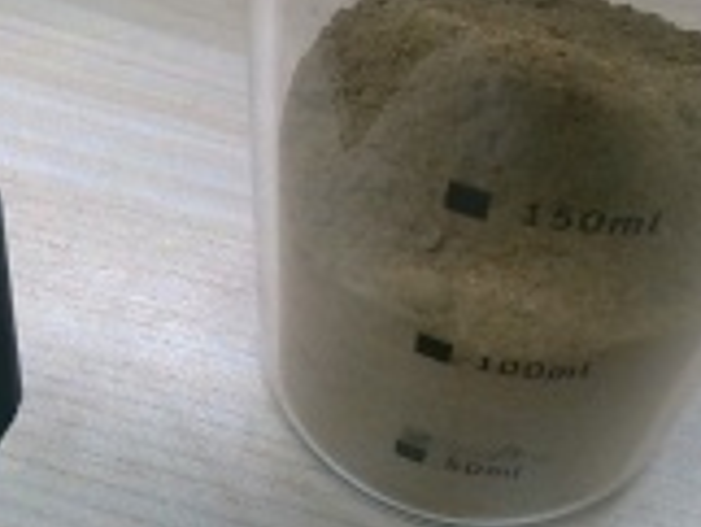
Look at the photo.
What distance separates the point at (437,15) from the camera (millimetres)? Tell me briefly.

In camera coordinates, the point at (437,15) has a depth of 74 mm.

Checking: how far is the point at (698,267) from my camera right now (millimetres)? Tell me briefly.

In camera coordinates, the point at (698,267) has a depth of 92 mm.

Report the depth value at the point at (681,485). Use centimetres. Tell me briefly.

The point at (681,485) appears at a camera distance of 14.3 cm.

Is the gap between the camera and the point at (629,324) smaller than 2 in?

No

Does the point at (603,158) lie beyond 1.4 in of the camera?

Yes

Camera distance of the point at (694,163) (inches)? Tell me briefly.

In camera coordinates, the point at (694,163) has a depth of 3.1 in.

